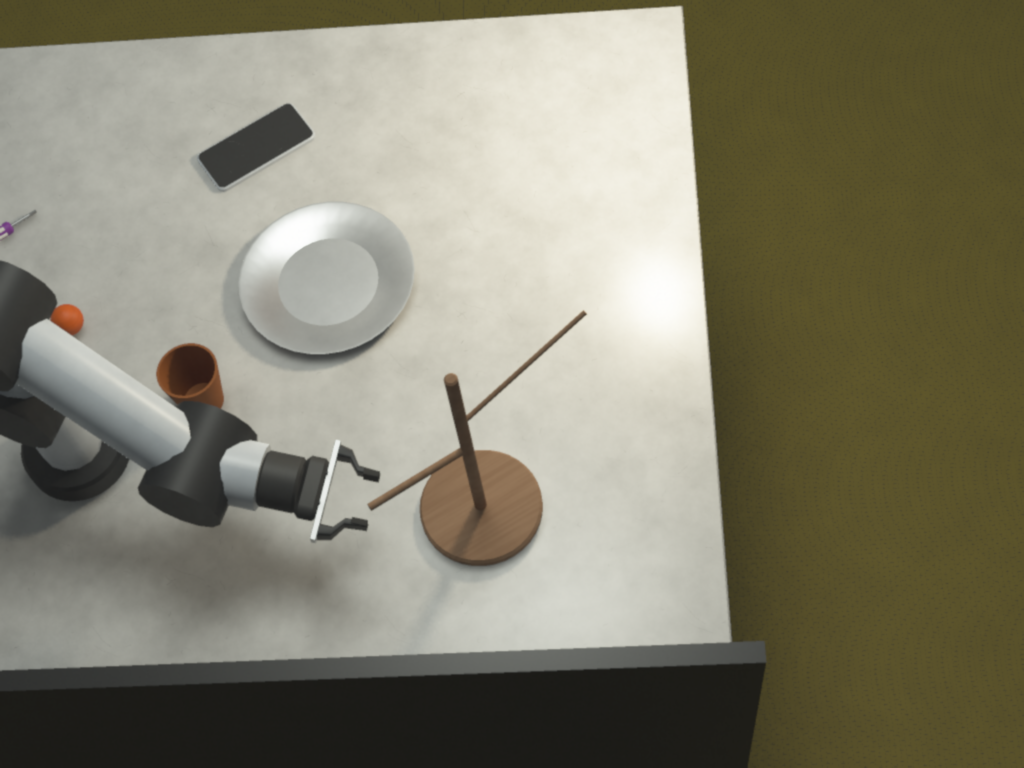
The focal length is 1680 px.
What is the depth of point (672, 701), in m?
1.60
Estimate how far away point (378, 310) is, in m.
2.05
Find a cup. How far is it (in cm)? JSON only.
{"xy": [190, 375], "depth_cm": 201.0}
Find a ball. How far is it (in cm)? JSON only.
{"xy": [68, 318], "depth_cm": 204.6}
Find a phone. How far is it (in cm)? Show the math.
Pixel: (256, 147)
Edges: (208, 174), (303, 119)
Apparent span = √((303 - 208)² + (174 - 119)²) = 110 px
Real span ≈ 14.3 cm
Depth = focal length × real span / apparent span = 1680 × 14.3 / 110 = 218.4 cm
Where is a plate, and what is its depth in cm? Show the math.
Pixel: (326, 277)
Edges: (239, 278), (413, 278)
Apparent span = 413 - 239 = 174 px
Real span ≈ 21.7 cm
Depth = focal length × real span / apparent span = 1680 × 21.7 / 174 = 209.5 cm
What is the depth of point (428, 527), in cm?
190.7
